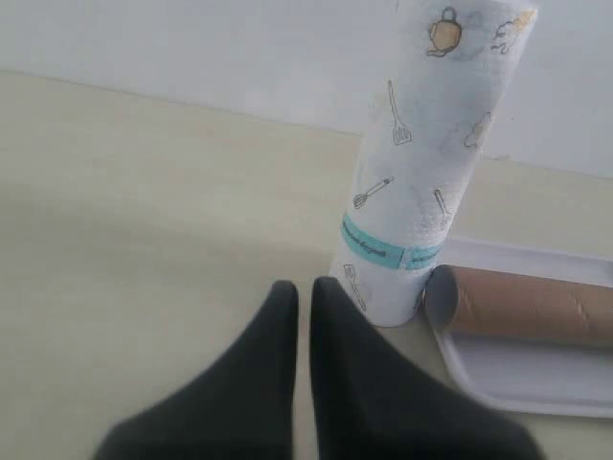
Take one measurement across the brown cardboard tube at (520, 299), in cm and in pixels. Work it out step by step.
Actual size ≈ 4.9 cm
Endpoints: (516, 338), (524, 275)
Apparent size = √((524 - 516)² + (338 - 275)²) = 64 px
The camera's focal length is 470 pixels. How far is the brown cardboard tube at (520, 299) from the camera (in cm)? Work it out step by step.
Depth = focal length × actual size / apparent size = 470 × 4.9 / 64 = 36.0 cm
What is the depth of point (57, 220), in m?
0.409
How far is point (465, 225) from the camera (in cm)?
53.4
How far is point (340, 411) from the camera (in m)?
0.066
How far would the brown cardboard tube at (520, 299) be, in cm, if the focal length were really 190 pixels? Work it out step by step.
Depth = focal length × actual size / apparent size = 190 × 4.9 / 64 = 14.5 cm
